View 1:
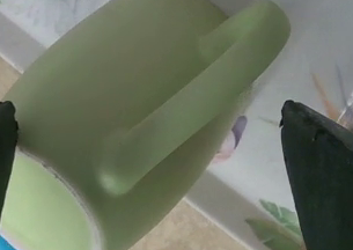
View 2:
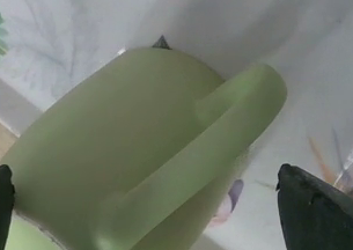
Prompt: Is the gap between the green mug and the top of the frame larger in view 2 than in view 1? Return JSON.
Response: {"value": "yes"}

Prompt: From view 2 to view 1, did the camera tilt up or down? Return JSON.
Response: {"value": "down"}

